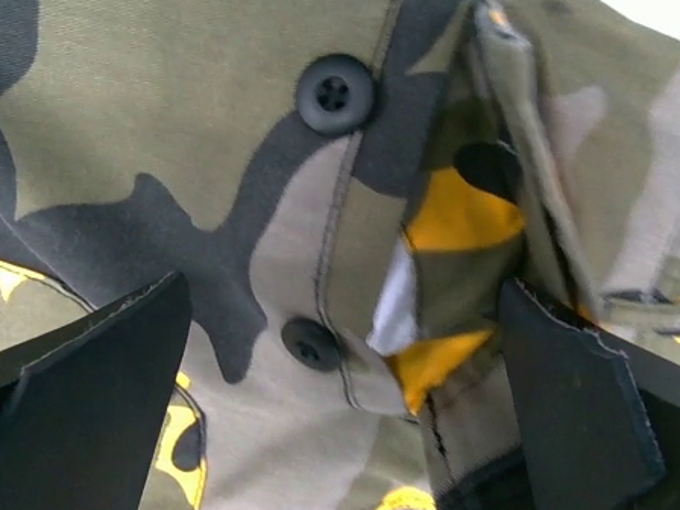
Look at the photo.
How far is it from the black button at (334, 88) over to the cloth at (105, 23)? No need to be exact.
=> 6 centimeters.
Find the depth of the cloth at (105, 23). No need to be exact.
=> 15 centimeters.
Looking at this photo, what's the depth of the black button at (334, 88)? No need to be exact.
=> 14 centimeters.
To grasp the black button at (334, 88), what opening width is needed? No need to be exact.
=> 2 centimeters.
